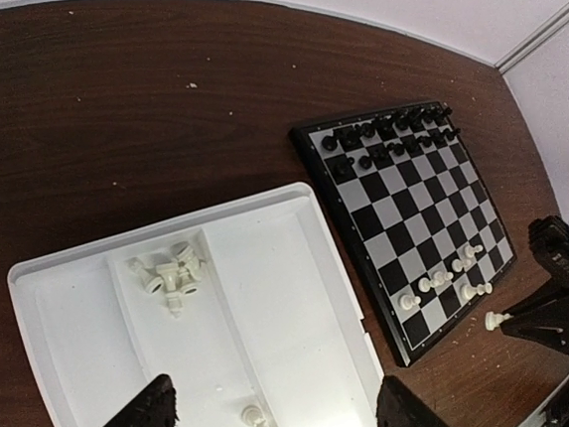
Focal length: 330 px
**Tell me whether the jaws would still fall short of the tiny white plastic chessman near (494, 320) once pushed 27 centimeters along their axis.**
no

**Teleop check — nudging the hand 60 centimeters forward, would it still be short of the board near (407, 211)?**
no

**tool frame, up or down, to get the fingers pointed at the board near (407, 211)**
down

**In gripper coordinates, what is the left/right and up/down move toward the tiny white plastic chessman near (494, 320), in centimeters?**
right by 20 and down by 10

